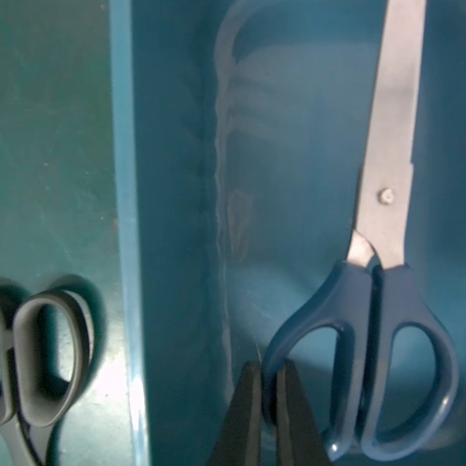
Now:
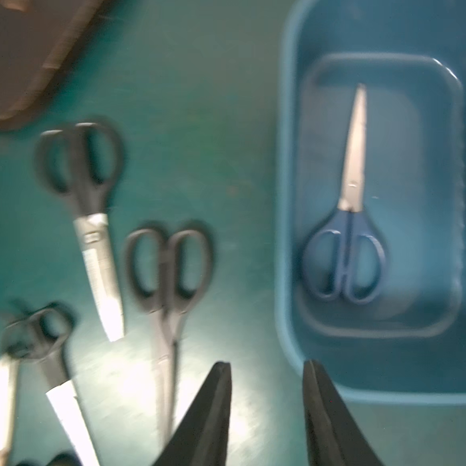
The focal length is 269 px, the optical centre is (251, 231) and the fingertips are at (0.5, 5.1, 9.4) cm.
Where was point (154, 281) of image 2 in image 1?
[3, 376]
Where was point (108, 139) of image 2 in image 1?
out of view
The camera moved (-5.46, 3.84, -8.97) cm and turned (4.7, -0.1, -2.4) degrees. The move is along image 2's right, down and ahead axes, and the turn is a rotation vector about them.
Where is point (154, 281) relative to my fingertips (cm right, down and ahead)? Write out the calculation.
Same point in image 1: (3, 376)
Lens distortion: small
With the camera's turn undone = (3, 376) rotated by (-4.7, 0.1, 2.4) degrees = (-15, 394)
Shift in x = -15 - 154 = -169 px
Pixels from centre = -15 - 251 = -266 px
Depth = (focal length * move right - pixels from centre * move ahead) / shift = (269 * (-5.46) - (-266) * (-8.97)) / (-169) = (-1468.74 - 2386.02) / (-169) = -3854.76 / (-169) = 22.8 cm
Right of the camera: about -8.2 cm
Down from the camera: about 4.0 cm
Offset = (right, down, depth) - fingertips = (-8.2, 4.0, 22.8) - (0.5, 5.1, 9.4) = (-8.7, -1.1, 13.4) cm
Between the fingers? no
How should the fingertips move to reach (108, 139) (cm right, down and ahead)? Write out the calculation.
Same point in image 1: out of view, so can't triangulate
Depth: about 23.5 cm
Right of the camera: about -12.5 cm
Down from the camera: about -7.5 cm
Offset = (right, down, depth) - fingertips = (-12.5, -7.5, 23.5) - (0.5, 5.1, 9.4) = (-13.0, -12.6, 14.1) cm
Between the fingers? no
